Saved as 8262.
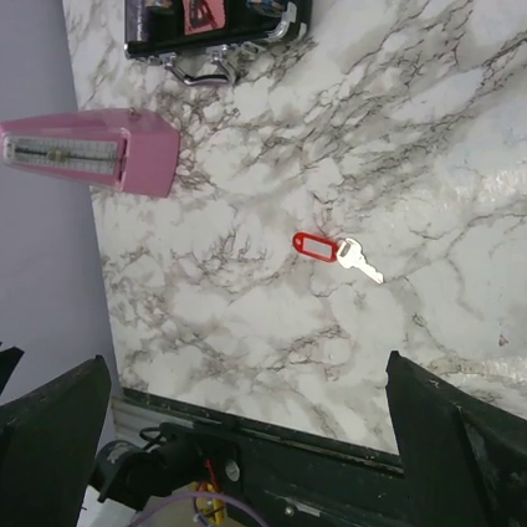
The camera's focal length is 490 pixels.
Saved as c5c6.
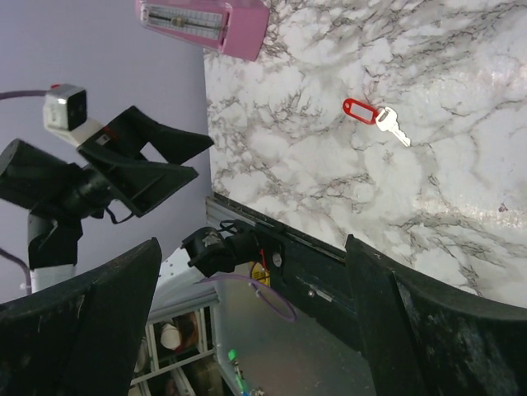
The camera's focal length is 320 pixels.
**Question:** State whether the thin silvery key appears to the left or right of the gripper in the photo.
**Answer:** right

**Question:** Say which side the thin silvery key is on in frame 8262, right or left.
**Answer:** right

